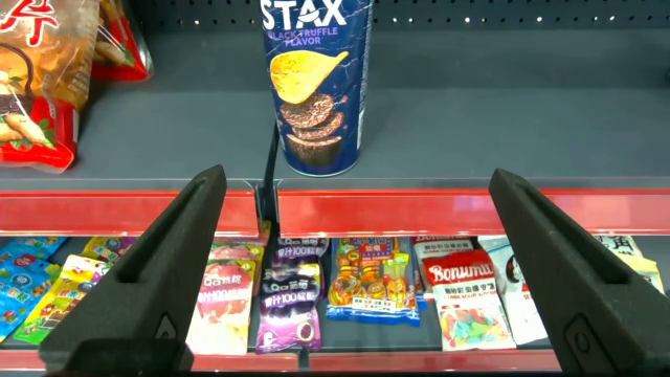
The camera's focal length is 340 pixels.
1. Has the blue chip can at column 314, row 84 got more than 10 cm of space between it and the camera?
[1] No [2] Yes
2
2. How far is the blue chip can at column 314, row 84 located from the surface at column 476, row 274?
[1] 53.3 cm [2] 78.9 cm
1
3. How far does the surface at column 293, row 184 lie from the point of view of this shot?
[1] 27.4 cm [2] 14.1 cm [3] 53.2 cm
1
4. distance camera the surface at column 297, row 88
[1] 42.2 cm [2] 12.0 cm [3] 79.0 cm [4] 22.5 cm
4
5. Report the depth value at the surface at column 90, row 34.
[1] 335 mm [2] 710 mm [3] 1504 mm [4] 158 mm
1
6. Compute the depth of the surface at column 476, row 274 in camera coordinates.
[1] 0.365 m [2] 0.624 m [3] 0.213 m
2
